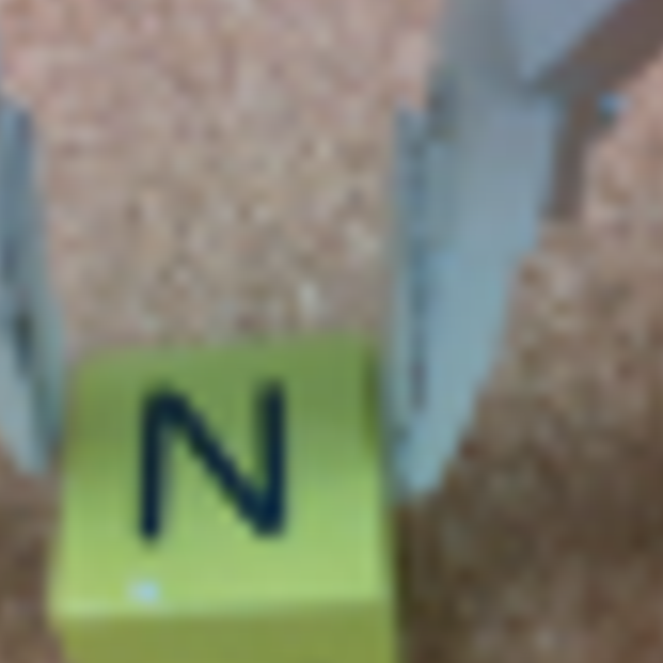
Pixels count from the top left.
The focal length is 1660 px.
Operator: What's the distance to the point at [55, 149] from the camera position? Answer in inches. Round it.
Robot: The point at [55, 149] sits about 10 in away.
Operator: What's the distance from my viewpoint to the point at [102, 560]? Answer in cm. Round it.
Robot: Around 16 cm.
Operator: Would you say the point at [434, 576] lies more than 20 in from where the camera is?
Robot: no
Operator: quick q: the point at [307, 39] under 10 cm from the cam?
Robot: no
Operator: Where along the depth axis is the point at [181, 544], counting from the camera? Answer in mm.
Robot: I'd say 162 mm.
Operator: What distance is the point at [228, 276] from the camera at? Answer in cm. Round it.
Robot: Close to 24 cm.
